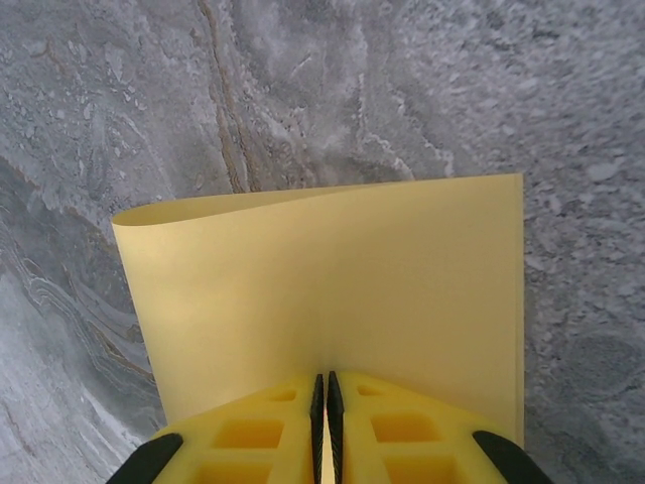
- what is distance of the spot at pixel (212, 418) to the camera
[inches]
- Approx. 2.7in.
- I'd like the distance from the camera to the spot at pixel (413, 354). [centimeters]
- Approx. 8.2cm.
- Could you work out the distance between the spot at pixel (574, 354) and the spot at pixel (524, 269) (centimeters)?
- Approx. 1.7cm.
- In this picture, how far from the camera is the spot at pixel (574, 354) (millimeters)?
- Approx. 68mm.
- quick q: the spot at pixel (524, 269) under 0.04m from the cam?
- No.
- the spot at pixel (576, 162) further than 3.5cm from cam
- Yes.
